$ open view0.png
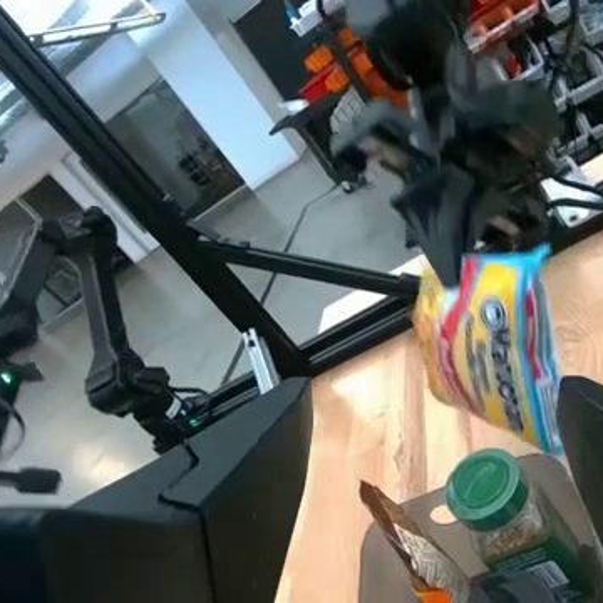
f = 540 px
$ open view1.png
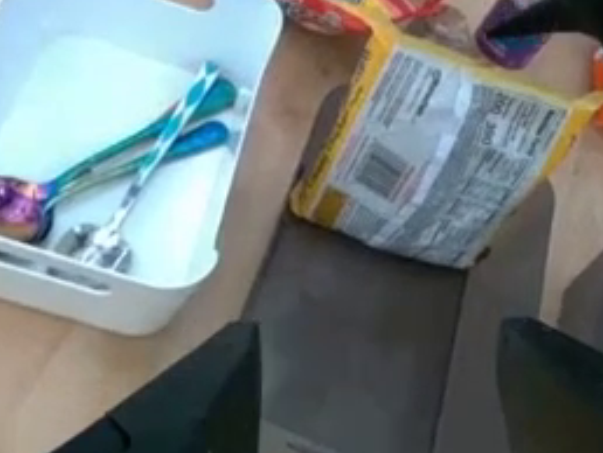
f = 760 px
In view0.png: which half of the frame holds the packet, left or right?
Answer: right
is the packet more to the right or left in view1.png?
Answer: right
